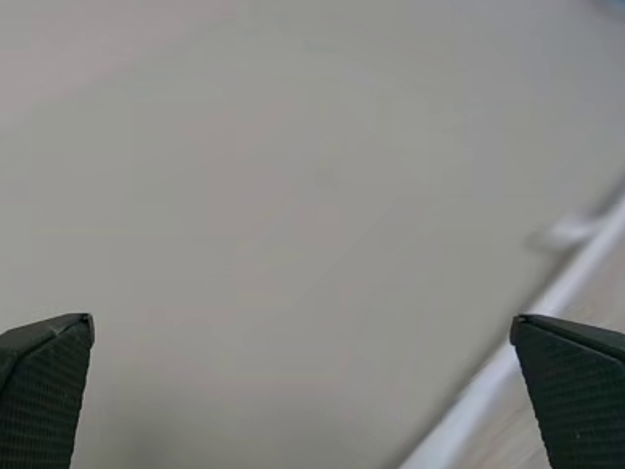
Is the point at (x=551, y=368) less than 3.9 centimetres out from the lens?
no
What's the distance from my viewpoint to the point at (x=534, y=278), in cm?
Close to 27.9 centimetres.
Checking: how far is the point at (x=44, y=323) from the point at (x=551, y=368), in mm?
Looks like 77 millimetres.
